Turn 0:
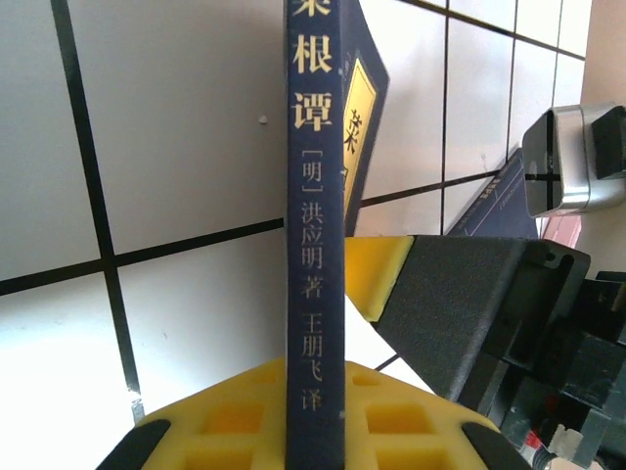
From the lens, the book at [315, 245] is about 54 mm away.
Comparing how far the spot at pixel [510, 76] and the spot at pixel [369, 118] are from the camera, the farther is the spot at pixel [510, 76].
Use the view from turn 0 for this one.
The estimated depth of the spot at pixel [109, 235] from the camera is 118 mm.
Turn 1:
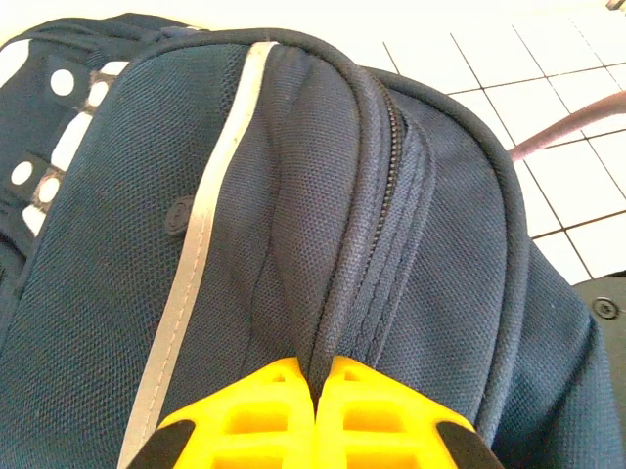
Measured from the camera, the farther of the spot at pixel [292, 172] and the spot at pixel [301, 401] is the spot at pixel [292, 172].
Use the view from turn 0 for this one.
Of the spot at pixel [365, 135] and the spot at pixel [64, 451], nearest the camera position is the spot at pixel [64, 451].
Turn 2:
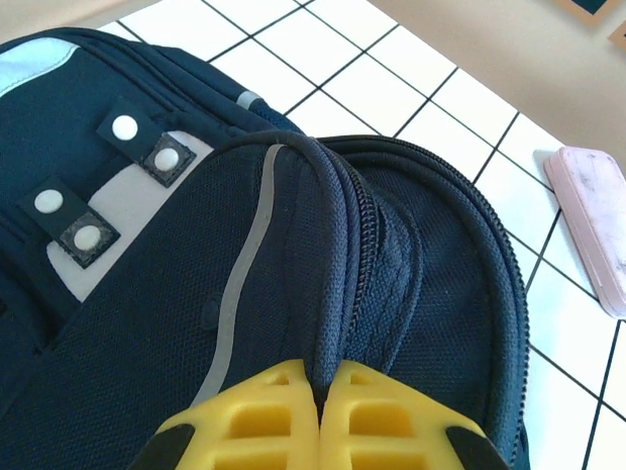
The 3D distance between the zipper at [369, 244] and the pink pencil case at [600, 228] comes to 450 mm.
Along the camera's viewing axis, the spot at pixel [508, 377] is 80 mm out.
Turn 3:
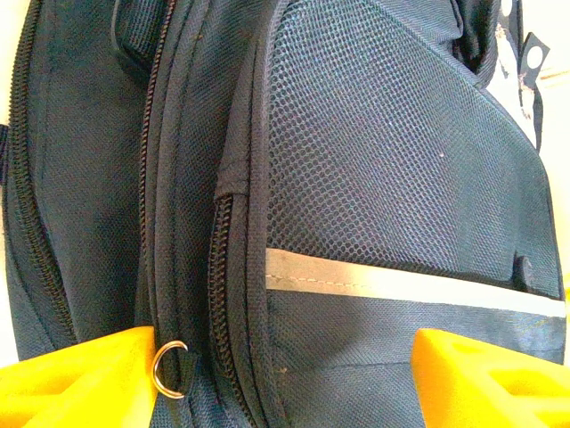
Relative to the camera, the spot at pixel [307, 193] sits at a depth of 93 mm.
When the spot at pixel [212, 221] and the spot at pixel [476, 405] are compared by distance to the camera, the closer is the spot at pixel [476, 405].
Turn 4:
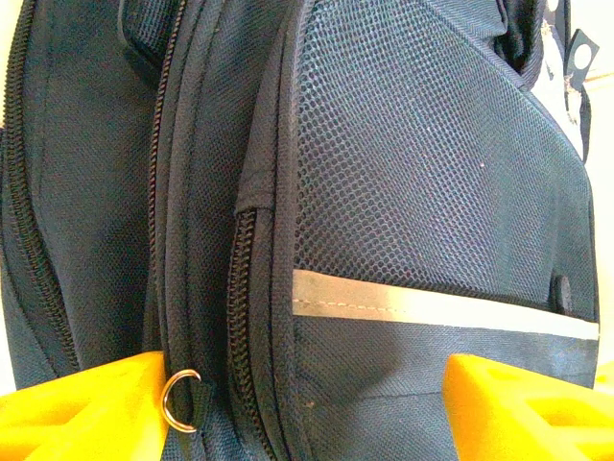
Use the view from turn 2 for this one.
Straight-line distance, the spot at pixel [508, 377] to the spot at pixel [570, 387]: 353 mm.
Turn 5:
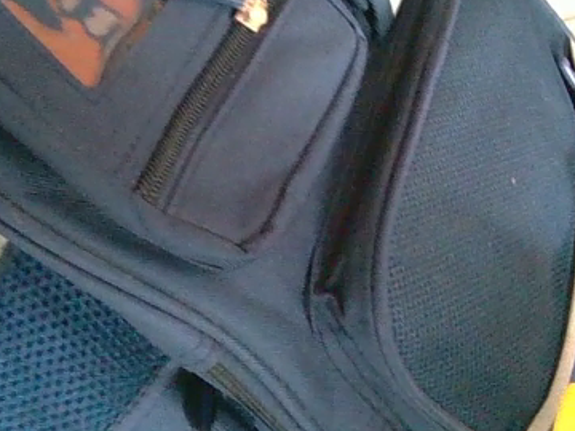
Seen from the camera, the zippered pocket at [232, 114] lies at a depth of 186 mm.
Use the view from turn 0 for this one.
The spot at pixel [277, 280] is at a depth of 165 mm.
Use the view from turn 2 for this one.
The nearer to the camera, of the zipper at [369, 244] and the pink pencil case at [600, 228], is the zipper.
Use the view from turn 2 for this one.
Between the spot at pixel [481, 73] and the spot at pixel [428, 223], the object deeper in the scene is the spot at pixel [481, 73].
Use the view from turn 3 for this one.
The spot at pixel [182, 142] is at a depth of 89 mm.
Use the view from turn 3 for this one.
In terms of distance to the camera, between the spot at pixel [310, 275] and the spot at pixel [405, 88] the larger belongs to the spot at pixel [405, 88].
